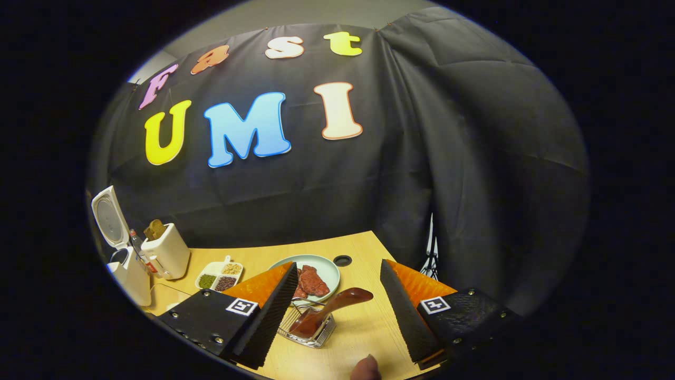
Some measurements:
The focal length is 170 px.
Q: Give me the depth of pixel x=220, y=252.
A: 51.3 cm
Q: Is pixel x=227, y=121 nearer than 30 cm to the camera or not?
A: no
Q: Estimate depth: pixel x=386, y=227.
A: 74.2 cm
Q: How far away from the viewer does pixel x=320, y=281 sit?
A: 36.0 cm
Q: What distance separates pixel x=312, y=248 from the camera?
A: 53.8 cm
